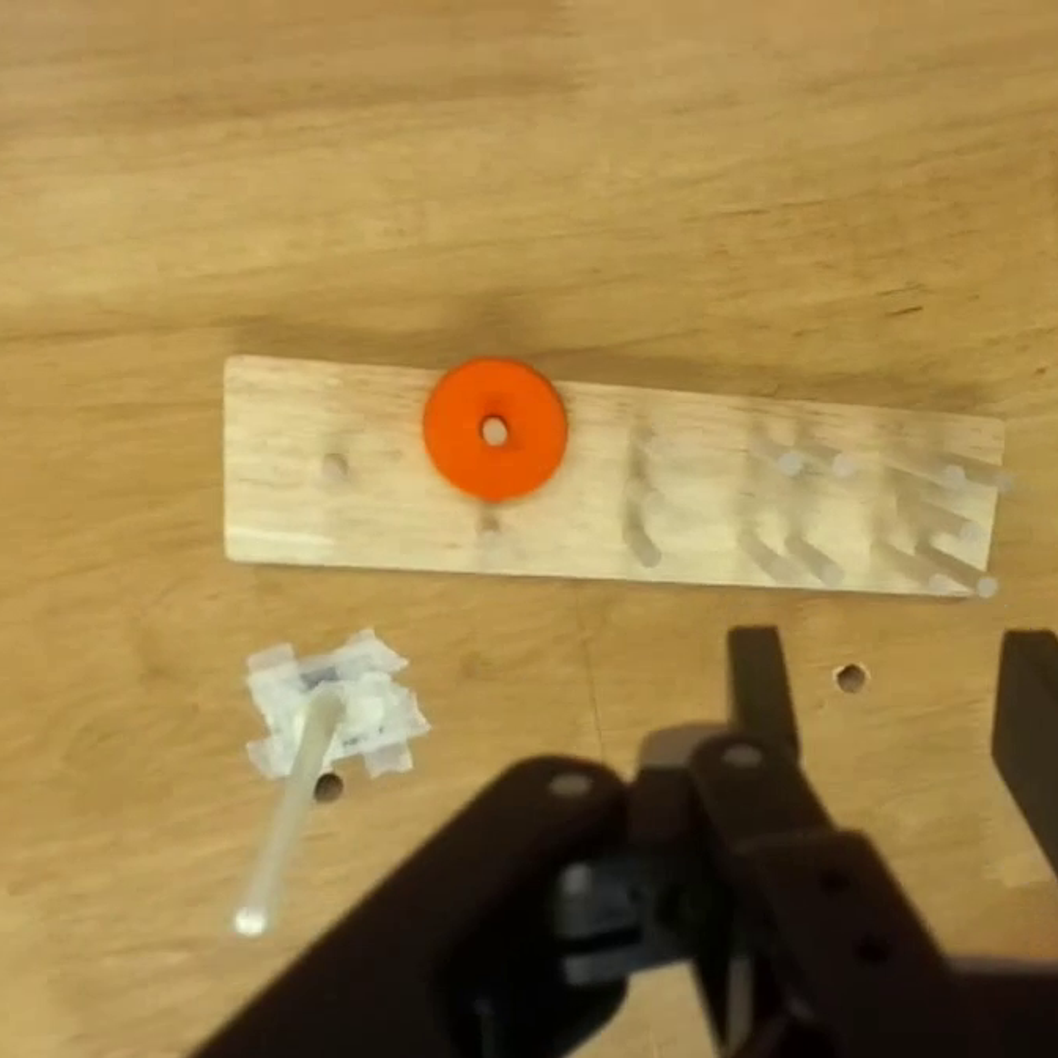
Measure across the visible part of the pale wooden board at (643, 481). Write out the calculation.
True size ≈ 21.5 cm
Opposite edges: (222, 457), (999, 502)
Size in pixels = √((999 − 222)² + (502 − 457)²) = 778 px
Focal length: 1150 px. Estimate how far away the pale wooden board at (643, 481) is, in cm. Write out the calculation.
Depth = focal length × true size ÷ size in pixels = 1150 × 21.5 ÷ 778 = 31.8 cm
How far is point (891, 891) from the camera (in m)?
0.095
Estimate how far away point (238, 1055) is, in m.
0.083
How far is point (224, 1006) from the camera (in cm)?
34.0
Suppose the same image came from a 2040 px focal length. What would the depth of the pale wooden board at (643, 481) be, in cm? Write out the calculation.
Depth = focal length × true size ÷ size in pixels = 2040 × 21.5 ÷ 778 = 56.4 cm
